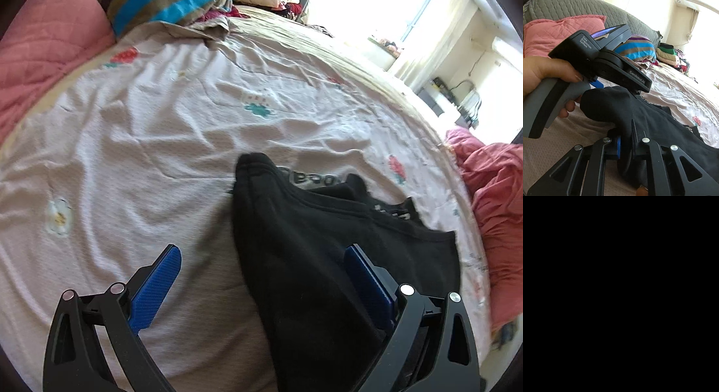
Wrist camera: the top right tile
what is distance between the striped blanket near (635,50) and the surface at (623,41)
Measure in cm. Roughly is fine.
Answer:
66
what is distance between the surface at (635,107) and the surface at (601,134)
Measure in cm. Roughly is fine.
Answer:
11
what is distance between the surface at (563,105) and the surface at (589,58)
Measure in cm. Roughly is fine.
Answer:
6
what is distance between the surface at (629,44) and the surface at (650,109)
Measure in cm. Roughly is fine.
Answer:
62
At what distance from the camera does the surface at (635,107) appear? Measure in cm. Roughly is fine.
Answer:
22
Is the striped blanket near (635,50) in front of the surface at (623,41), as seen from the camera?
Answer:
No
